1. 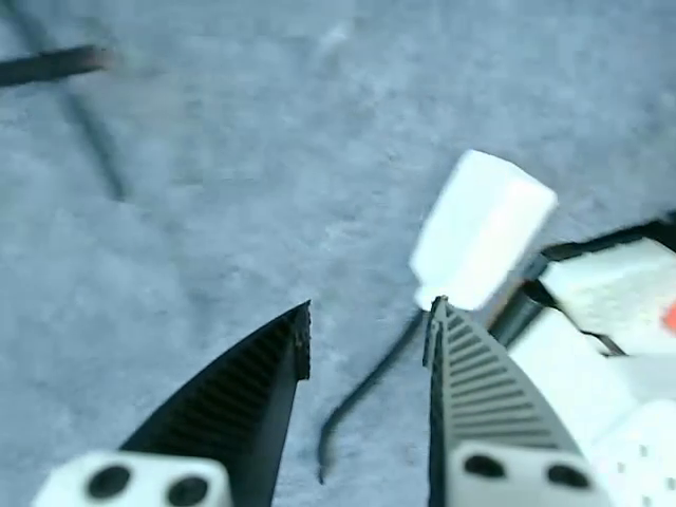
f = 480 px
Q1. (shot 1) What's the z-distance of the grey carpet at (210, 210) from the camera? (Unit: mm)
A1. 149 mm

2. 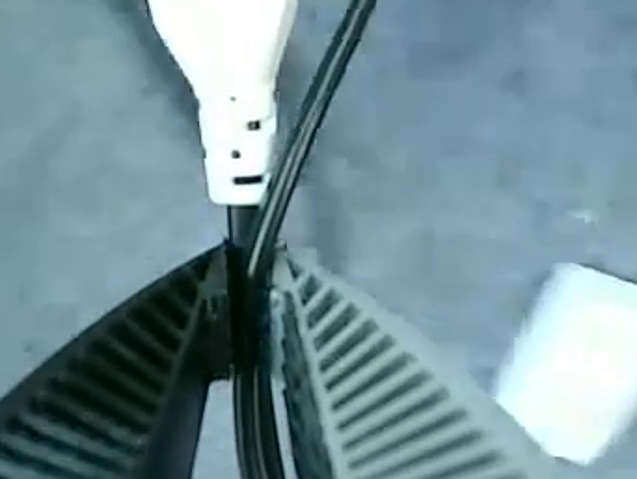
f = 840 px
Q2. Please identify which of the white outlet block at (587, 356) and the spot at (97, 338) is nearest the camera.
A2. The spot at (97, 338)

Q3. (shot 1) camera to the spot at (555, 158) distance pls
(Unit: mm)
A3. 167 mm

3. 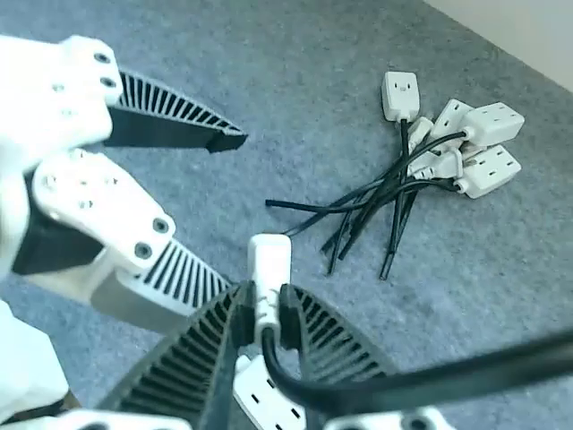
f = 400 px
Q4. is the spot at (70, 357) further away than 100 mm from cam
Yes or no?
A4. Yes

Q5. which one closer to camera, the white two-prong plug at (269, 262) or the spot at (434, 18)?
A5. The white two-prong plug at (269, 262)

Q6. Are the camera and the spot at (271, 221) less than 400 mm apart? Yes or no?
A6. Yes

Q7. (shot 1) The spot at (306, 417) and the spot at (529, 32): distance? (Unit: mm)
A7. 171 mm

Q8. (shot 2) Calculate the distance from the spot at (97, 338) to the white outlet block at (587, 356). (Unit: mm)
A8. 148 mm

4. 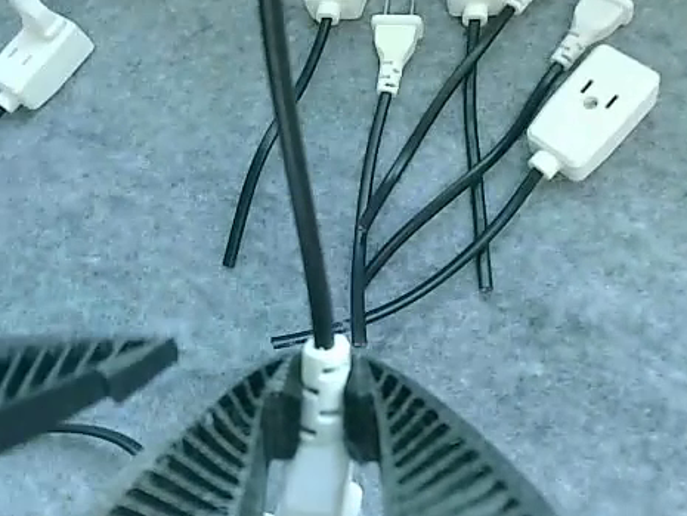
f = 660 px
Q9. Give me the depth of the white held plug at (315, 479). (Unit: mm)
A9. 125 mm

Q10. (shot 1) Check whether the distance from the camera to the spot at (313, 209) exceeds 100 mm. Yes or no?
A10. Yes

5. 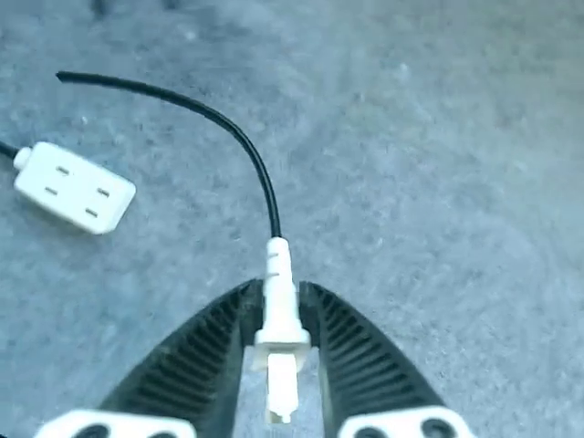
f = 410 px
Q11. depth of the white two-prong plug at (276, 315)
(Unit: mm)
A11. 115 mm

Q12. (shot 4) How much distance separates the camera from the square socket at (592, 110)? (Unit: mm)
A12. 254 mm

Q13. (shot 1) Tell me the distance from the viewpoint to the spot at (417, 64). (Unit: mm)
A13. 139 mm

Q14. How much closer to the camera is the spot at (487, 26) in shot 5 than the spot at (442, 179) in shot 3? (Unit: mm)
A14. 61 mm

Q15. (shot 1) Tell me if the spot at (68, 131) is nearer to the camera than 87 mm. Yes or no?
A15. No

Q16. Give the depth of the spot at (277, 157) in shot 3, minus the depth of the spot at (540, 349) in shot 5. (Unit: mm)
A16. 53 mm

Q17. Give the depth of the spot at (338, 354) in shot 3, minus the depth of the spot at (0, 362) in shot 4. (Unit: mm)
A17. -39 mm

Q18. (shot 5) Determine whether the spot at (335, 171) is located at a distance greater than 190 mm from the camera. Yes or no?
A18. Yes

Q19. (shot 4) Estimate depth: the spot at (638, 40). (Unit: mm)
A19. 282 mm

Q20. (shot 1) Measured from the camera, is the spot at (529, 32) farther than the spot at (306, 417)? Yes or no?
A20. No

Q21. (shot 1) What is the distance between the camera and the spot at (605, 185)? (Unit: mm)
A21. 179 mm

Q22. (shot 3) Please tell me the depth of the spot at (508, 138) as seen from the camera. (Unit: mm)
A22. 332 mm

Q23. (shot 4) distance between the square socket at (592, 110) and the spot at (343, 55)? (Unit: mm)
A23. 123 mm

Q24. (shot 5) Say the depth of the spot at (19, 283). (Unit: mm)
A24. 221 mm

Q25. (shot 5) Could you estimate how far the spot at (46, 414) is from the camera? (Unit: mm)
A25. 224 mm

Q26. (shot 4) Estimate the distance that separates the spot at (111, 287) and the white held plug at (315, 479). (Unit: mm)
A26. 202 mm

